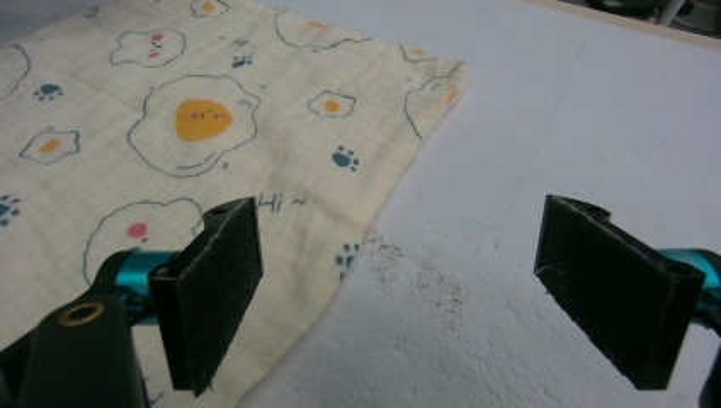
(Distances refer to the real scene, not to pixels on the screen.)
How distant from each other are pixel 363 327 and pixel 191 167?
12.1cm

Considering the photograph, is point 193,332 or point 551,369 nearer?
point 193,332

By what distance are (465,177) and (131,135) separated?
184mm

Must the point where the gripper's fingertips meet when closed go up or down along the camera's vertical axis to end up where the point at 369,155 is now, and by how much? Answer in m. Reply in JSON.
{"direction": "up", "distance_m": 0.035}

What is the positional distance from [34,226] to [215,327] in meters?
0.148

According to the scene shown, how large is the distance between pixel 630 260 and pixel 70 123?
10.43 inches

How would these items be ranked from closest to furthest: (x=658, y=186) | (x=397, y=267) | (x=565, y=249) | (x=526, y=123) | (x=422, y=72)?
(x=565, y=249) < (x=397, y=267) < (x=658, y=186) < (x=526, y=123) < (x=422, y=72)

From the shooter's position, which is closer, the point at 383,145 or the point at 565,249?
the point at 565,249

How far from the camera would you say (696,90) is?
0.795 feet

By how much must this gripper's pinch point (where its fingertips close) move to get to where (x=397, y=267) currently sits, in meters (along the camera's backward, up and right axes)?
(-0.044, -0.018, 0.007)

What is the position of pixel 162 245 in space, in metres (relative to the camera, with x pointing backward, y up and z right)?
(-0.160, -0.018, -0.086)

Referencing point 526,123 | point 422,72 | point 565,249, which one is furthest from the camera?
point 422,72

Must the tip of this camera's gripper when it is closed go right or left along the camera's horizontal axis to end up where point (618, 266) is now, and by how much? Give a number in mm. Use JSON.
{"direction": "right", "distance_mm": 42}

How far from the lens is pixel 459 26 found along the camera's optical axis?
0.292 metres

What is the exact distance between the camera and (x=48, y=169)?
0.187m

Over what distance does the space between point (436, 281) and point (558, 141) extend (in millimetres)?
119

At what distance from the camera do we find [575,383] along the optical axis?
129 millimetres

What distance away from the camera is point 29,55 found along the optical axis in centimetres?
25.5

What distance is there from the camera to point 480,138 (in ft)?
0.684

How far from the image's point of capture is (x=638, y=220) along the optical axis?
175 millimetres

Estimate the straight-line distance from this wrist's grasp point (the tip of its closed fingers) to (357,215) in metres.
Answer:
0.062

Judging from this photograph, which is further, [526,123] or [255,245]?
[526,123]

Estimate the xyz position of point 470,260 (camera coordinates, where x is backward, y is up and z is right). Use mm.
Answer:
(-159, -24, 48)

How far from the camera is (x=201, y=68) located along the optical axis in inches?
9.74

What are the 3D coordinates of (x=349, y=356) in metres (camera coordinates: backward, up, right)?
(-0.133, -0.055, -0.004)

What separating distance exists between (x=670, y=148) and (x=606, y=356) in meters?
0.191

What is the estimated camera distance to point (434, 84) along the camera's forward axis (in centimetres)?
24.1
